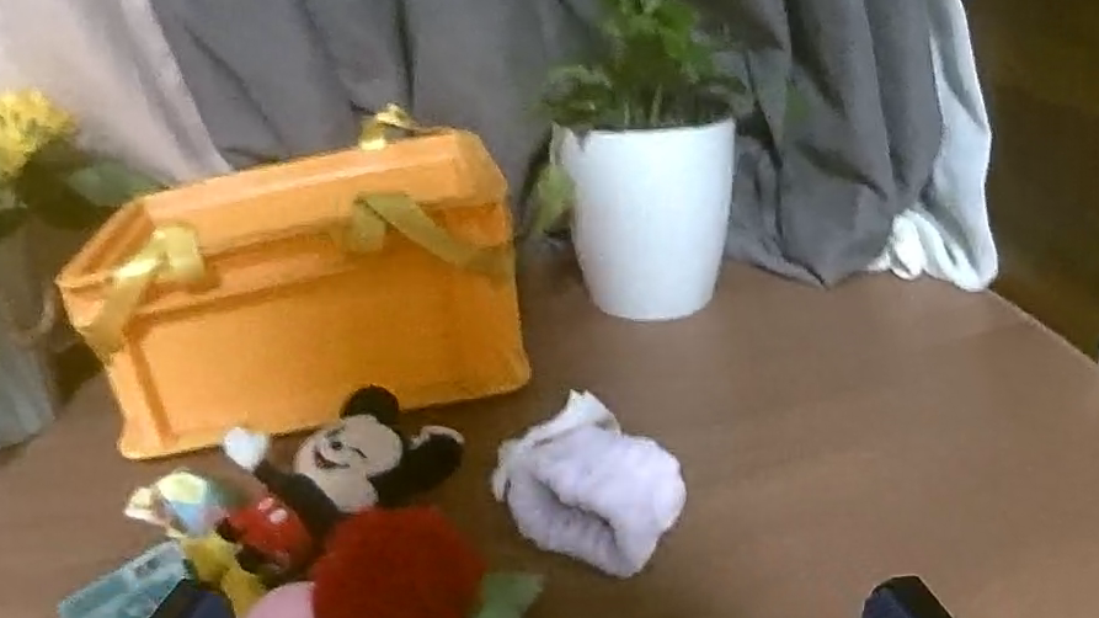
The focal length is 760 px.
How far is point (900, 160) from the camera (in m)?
0.563
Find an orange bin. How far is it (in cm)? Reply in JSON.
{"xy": [265, 293], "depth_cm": 43.5}
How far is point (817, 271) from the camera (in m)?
0.612
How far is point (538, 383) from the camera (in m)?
0.521
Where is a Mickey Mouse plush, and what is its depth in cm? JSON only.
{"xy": [361, 459], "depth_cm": 38.8}
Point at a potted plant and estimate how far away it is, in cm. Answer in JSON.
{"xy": [641, 148], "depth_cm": 50.2}
